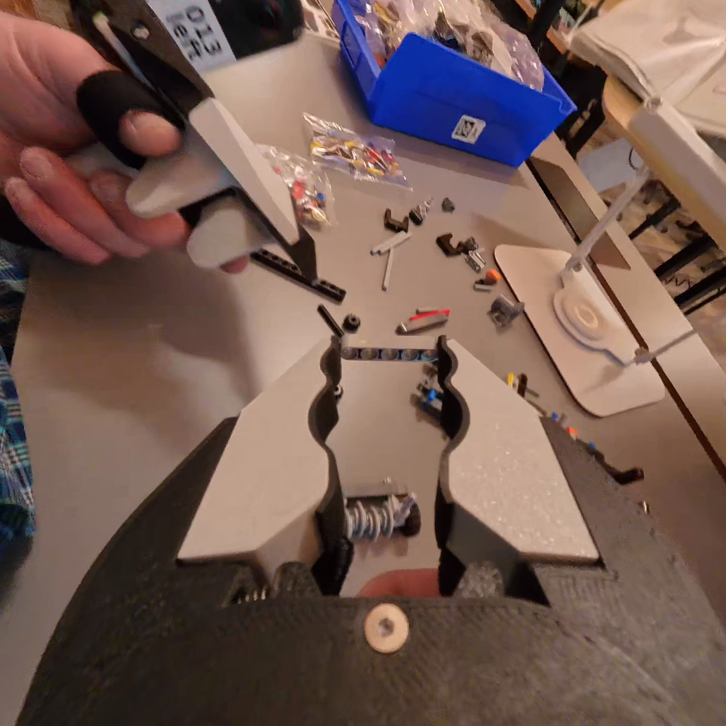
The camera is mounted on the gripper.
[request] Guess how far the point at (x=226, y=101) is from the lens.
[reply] 38 centimetres
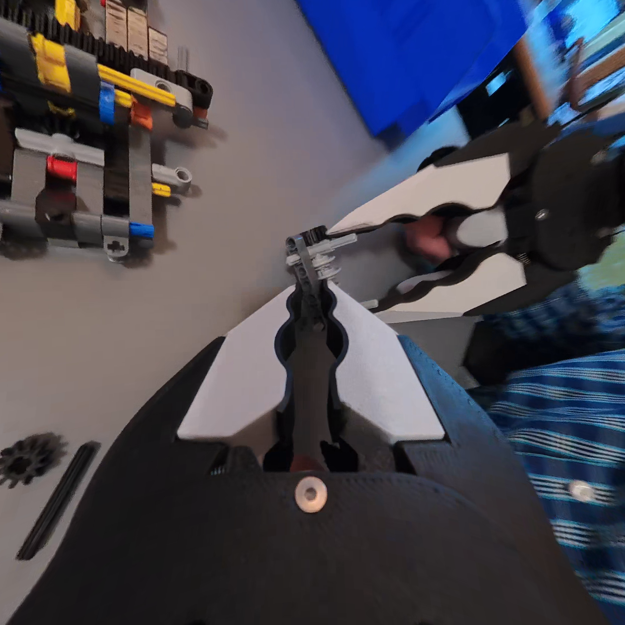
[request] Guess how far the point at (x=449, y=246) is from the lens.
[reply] 19 centimetres
